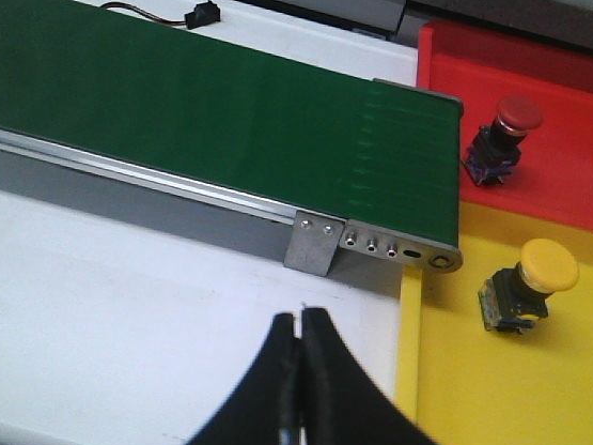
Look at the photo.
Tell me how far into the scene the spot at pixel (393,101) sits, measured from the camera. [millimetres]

420 mm

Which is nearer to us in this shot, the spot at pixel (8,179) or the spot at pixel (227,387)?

the spot at pixel (227,387)

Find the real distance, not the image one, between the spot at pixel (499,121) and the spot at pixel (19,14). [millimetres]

391 mm

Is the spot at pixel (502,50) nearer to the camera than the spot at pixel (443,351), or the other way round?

the spot at pixel (443,351)

